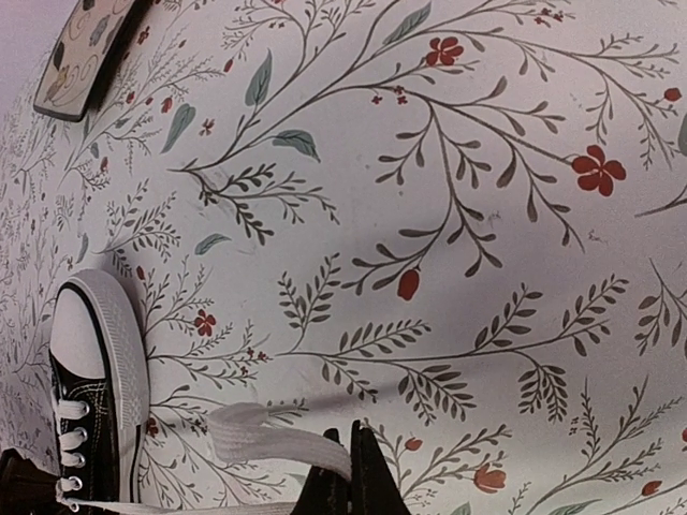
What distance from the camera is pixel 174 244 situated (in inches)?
7.16

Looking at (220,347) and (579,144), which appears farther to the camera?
(220,347)

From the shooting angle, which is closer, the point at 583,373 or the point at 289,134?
the point at 583,373

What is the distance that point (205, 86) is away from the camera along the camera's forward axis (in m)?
0.18

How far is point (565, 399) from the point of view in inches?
4.03

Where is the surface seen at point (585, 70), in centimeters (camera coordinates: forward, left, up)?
(10.5, -9.0, 7.0)

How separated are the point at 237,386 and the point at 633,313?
0.16 m

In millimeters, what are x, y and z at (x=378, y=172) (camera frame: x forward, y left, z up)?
(137, -13, 32)

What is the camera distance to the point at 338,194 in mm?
143

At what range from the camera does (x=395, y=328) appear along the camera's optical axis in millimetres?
130

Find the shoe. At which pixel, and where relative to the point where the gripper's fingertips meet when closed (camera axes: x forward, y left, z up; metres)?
[91, 365], offset (0.075, 0.146, -0.010)

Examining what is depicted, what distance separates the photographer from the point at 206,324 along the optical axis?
0.17 m

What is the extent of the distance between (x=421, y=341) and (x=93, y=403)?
185mm

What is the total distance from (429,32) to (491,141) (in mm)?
56

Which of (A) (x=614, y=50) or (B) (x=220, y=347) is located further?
(B) (x=220, y=347)

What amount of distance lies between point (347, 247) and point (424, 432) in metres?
0.08

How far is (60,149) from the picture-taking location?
27.4 cm

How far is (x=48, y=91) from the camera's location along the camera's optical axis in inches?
11.49
